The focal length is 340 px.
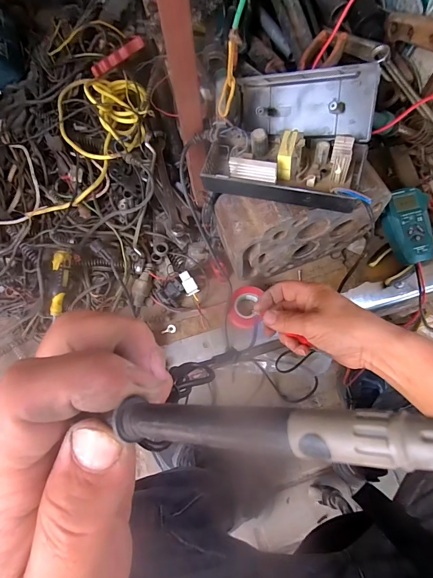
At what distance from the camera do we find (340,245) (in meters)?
0.508

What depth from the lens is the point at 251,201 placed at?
39.8 centimetres

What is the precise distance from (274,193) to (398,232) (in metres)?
0.221

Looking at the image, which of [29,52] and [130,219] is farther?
[29,52]

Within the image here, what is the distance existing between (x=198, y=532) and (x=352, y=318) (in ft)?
0.884

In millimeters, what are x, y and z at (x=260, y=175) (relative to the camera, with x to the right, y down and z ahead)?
(46, -119, 354)

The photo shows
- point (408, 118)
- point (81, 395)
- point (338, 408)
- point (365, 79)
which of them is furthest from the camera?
point (338, 408)

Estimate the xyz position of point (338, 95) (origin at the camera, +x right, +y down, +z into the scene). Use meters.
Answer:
(0.133, -0.212, 0.368)

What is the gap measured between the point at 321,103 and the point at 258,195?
0.126 m

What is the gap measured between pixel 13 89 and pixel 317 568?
82.3cm

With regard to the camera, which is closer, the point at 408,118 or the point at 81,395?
the point at 81,395

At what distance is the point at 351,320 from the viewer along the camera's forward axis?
31.8 centimetres

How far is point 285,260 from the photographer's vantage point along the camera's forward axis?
476mm

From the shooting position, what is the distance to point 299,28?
0.501 meters

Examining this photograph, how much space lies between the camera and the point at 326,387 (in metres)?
0.746

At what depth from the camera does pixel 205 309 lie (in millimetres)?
501

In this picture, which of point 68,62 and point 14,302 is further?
point 68,62

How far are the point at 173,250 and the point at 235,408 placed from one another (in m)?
0.409

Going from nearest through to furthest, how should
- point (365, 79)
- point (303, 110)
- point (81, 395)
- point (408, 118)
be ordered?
point (81, 395), point (365, 79), point (303, 110), point (408, 118)

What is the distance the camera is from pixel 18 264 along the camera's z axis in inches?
20.77

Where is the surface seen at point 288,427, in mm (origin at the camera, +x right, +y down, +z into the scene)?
(156, 303, 736)

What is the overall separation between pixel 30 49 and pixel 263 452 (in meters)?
0.920

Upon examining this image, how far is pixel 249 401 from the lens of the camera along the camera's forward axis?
2.456 feet
